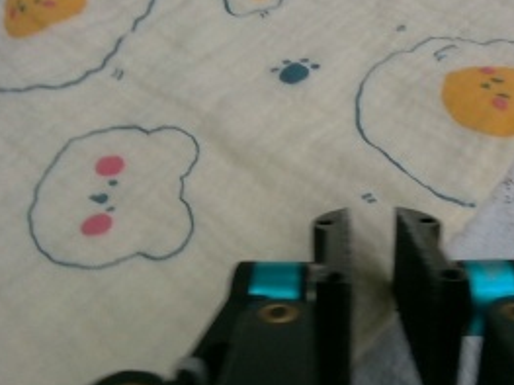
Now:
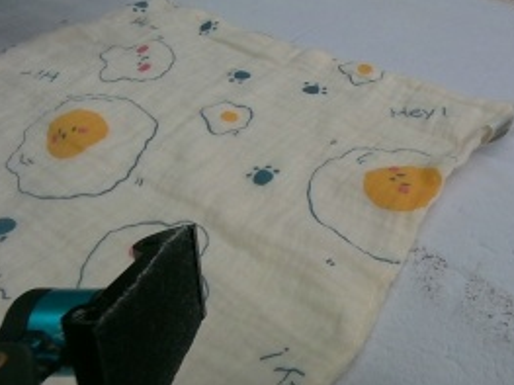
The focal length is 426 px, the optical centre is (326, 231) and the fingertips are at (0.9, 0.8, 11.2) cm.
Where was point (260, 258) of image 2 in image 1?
[269, 184]
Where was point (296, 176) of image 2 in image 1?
[343, 75]
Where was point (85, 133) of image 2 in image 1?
[52, 7]
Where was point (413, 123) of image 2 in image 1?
out of view
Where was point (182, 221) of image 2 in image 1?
[166, 128]
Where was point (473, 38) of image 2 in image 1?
out of view
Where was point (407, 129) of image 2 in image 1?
[506, 11]
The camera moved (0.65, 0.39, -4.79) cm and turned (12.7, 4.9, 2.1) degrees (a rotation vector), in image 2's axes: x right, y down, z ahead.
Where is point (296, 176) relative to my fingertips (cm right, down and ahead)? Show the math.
In image 1: (343, 75)
Lens distortion: small
Without the rotation = (343, 75) rotated by (-12.7, -4.9, -2.1) degrees = (303, 176)
Parallax in x = 303 − 296 = 7 px, too small to triangulate
Depth by eye ≈ 20.6 cm
Right of the camera = (x − centre x) × depth / focal length = (296 − 326) × 20.6 / 426 = -1.5 cm
Down from the camera = (y − centre y) × depth / focal length = (176 − 231) × 20.6 / 426 = -2.7 cm
Offset = (right, down, depth) − fingertips = (-1.5, -2.7, 20.6) − (0.9, 0.8, 11.2) = (-2.4, -3.5, 9.4) cm
Is that point where the fingertips would close? no
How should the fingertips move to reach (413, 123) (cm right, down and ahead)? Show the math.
In image 1: out of view, so can't triangulate
Depth by eye ≈ 23.8 cm
Right of the camera = (x − centre x) × depth / focal length = (413 − 326) × 23.8 / 426 = 4.9 cm
Down from the camera = (y − centre y) × depth / focal length = (123 − 231) × 23.8 / 426 = -6.0 cm
Offset = (right, down, depth) − fingertips = (4.9, -6.0, 23.8) − (0.9, 0.8, 11.2) = (4.0, -6.8, 12.6) cm
Is that point where the fingertips would close? no
